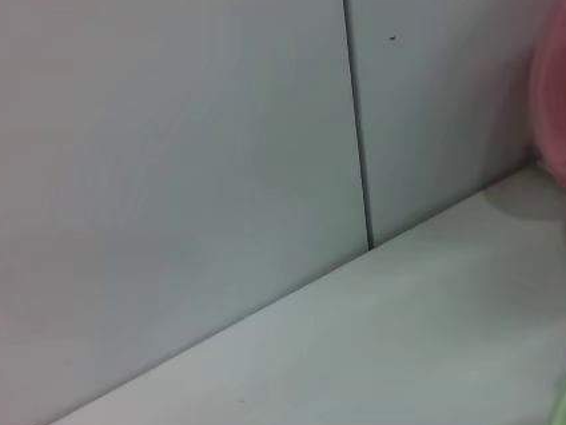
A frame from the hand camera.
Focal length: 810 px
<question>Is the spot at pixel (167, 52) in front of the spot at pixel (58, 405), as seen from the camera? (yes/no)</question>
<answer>Yes.</answer>
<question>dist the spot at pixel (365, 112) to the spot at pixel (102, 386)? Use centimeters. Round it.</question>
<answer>The real-world distance between the spot at pixel (365, 112) and the spot at pixel (102, 386) is approximately 21 cm.</answer>
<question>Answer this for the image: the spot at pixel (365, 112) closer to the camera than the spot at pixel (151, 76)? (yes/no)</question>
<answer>No.</answer>
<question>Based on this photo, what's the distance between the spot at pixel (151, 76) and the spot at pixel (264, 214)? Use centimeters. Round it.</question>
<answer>Straight-line distance, the spot at pixel (151, 76) to the spot at pixel (264, 214): 12 cm.</answer>
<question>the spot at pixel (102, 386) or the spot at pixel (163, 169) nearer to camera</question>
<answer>Weighing the spot at pixel (102, 386) against the spot at pixel (163, 169) for camera distance, the nearer is the spot at pixel (163, 169).</answer>
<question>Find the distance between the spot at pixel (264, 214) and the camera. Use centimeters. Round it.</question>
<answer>The estimated depth of the spot at pixel (264, 214) from the camera is 45 cm.</answer>
